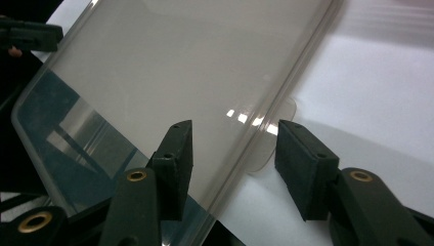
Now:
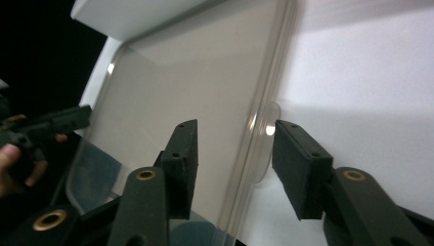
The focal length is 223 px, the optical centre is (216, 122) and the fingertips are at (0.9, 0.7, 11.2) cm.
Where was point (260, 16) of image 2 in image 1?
[300, 3]
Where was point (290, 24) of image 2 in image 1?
[329, 21]
